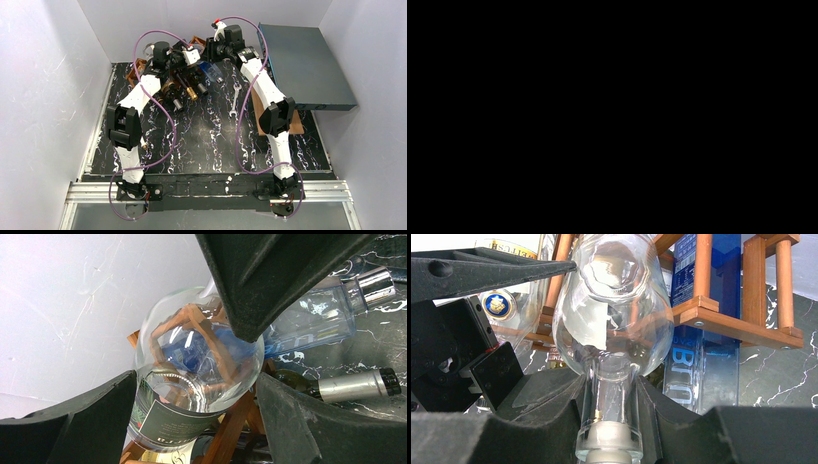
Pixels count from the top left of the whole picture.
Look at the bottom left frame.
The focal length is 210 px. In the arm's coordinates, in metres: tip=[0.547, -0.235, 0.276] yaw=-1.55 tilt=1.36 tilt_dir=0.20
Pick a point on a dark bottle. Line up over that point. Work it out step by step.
Dark bottle: at (355, 385)
Where the gripper would land: (196, 375)
Error right in the picture ≈ 0.081 m
Error up in the picture ≈ 0.010 m (measured parallel to the ground, though from here the point appears below the landing spot)
Picture right, in the arm's axes = (cos(yaw), sin(yaw)) = (cos(-1.55), sin(-1.55)) = (0.021, -1.000)
Picture up, in the arm's axes = (-sin(yaw), cos(yaw)) = (1.000, 0.021)
Move = error right × picture right + error up × picture up = 0.081 × (0.021, -1.000) + 0.010 × (1.000, 0.021) = (0.012, -0.081) m
Goal = tip + move = (0.547, -0.235) + (0.012, -0.081) = (0.559, -0.316) m
Distance to move = √(0.012² + (-0.081)²) = 0.082 m
Lined up to begin with (within 0.02 m)? 0.082 ≥ 0.02, so no
